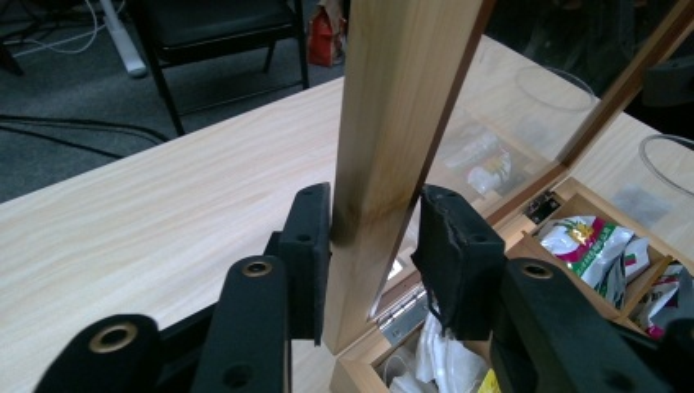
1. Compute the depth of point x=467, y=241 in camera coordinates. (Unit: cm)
7.4 cm
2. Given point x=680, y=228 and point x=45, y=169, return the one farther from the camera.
point x=45, y=169
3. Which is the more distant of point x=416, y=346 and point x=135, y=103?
point x=135, y=103
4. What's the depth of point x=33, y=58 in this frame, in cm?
144.0 cm
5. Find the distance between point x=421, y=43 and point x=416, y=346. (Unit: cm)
17.8 cm
